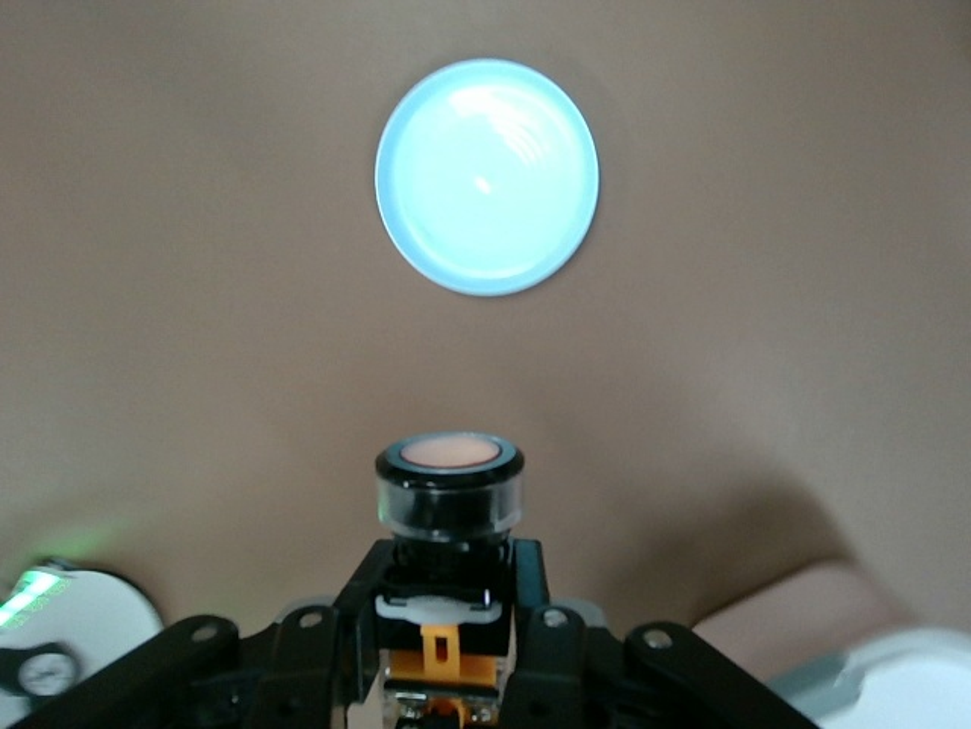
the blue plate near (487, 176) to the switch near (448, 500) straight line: 16.5 inches.
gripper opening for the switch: 1.3 inches.
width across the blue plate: 7.4 inches.
